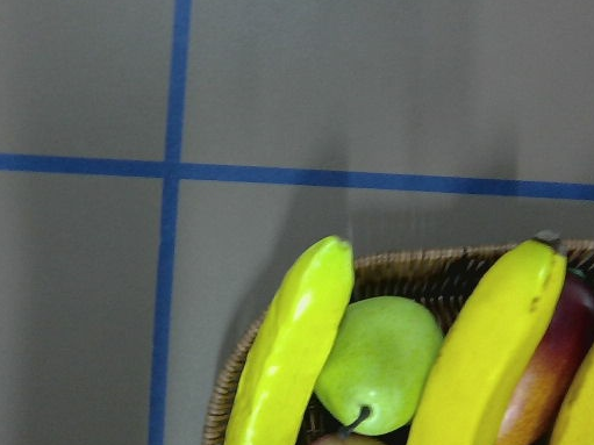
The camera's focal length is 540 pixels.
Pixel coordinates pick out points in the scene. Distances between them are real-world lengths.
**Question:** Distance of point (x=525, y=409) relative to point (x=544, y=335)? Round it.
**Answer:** 0.04 metres

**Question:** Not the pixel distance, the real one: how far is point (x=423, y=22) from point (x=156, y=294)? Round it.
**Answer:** 0.24 metres

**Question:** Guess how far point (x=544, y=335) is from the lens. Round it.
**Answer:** 0.27 metres

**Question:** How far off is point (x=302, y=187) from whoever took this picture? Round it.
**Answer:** 0.34 metres

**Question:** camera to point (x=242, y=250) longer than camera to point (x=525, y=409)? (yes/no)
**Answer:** yes

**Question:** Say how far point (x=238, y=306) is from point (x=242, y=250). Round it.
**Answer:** 0.04 metres

